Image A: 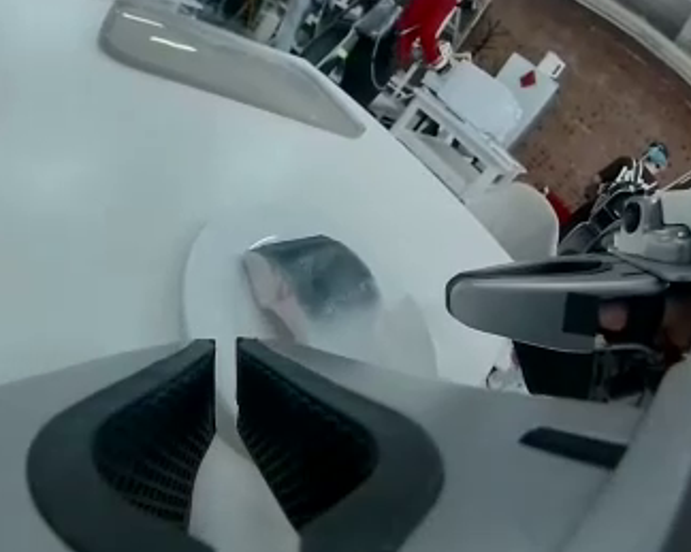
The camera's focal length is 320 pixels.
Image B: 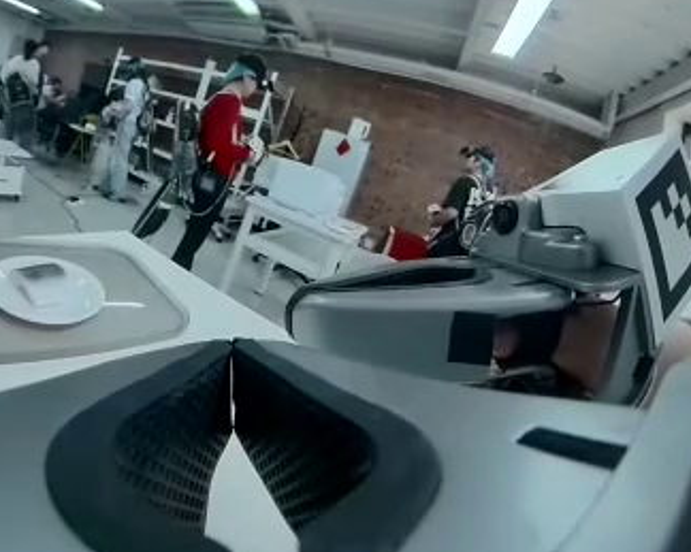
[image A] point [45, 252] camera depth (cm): 10.3
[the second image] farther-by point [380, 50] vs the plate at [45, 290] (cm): 352.3
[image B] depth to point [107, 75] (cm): 338.5
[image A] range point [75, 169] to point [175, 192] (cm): 6.3
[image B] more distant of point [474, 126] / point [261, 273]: point [474, 126]
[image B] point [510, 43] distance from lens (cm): 260.8
